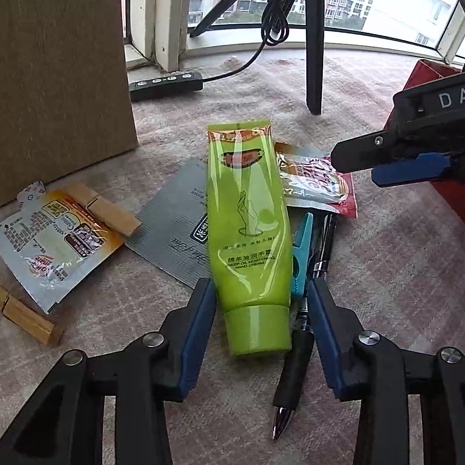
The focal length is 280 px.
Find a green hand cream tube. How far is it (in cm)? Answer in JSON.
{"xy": [247, 231], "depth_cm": 13.5}
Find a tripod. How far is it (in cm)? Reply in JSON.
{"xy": [311, 34], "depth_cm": 21.4}
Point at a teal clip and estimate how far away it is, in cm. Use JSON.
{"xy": [302, 254], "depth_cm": 14.4}
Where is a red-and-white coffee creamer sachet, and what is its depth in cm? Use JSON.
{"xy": [316, 182], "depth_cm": 18.2}
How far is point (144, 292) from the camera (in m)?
0.126
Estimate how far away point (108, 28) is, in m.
0.118
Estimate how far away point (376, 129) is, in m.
0.261
